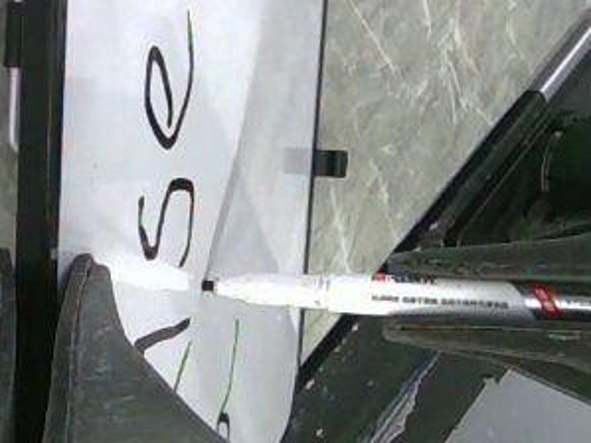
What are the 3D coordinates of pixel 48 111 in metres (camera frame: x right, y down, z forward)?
(-0.038, -0.017, 0.127)

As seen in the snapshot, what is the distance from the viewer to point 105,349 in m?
0.10

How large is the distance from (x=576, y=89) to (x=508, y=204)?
0.293ft

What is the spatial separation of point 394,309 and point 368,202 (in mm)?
267

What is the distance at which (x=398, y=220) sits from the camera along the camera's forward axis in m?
0.50

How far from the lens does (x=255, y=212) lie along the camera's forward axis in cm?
28.5

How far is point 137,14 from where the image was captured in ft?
0.53

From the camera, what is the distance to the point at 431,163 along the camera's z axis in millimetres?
511

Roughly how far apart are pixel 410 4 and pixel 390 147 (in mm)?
77

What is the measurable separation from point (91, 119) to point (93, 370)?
64 mm

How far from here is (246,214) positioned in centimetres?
26.7

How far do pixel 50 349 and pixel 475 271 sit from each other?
0.14 meters

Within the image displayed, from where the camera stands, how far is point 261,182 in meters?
0.29

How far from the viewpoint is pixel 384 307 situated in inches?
8.55

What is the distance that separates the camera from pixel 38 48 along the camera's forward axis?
0.13 meters

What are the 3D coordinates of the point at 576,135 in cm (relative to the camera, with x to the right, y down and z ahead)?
(15.9, -5.1, 55.1)

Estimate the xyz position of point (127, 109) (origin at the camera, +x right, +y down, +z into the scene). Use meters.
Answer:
(-0.032, -0.021, 0.159)

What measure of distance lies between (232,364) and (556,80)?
371mm
